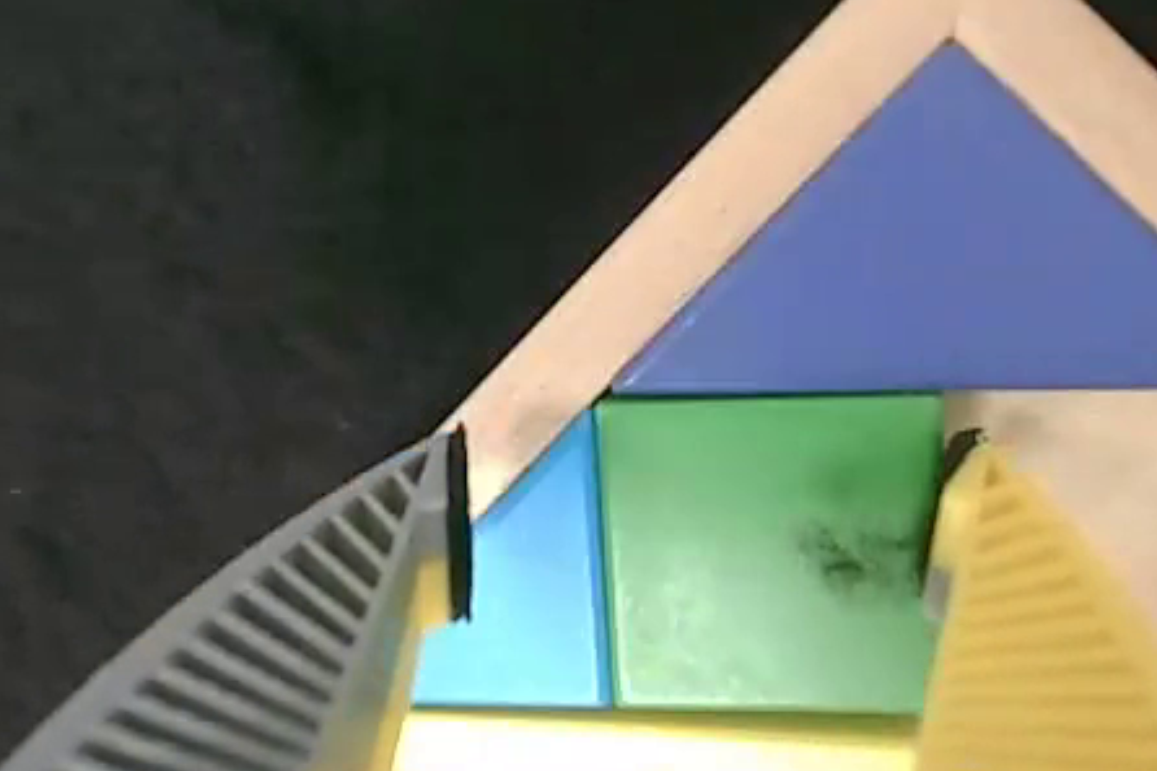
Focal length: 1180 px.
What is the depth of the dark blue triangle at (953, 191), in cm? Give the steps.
Real size ≈ 3.5 cm
Edge pixels: (951, 45), (956, 388)
Apparent size = √((956 − 951)² + (388 − 45)²) = 343 px
Depth = focal length × real size / apparent size = 1180 × 3.5 / 343 = 12.0 cm
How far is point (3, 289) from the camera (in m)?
0.14
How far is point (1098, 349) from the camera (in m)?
0.12
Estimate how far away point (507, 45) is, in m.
0.12
